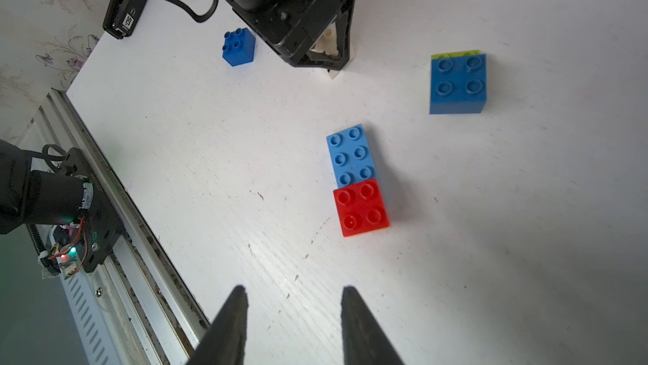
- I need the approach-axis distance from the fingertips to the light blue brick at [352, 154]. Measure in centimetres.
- 12.2 cm
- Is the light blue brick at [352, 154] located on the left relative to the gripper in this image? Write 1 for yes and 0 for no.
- 0
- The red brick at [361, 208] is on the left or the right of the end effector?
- right
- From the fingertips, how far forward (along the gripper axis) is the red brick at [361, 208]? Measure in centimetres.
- 8.5 cm
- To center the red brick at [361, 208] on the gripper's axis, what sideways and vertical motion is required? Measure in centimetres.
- right 5.1 cm, down 2.5 cm
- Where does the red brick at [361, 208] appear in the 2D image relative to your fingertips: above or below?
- above
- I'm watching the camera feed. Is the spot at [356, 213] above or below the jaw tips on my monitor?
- above
